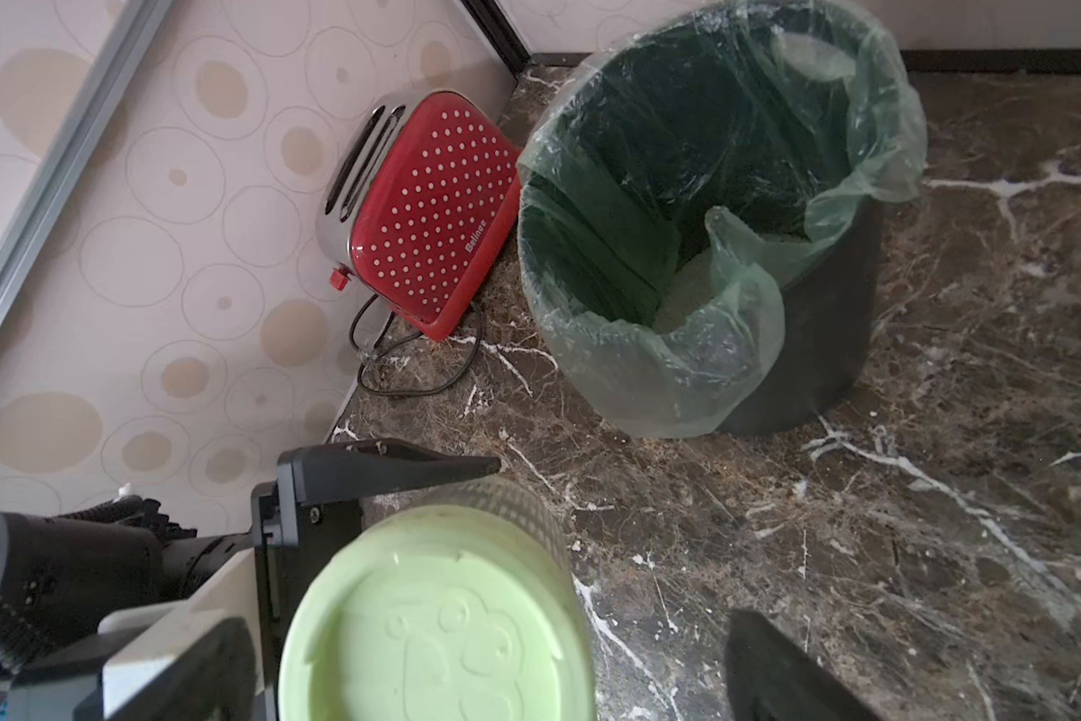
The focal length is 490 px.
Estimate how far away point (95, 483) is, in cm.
65.3
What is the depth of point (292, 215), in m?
0.692
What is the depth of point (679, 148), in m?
0.370
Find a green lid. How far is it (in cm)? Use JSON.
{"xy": [435, 676], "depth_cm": 12.1}
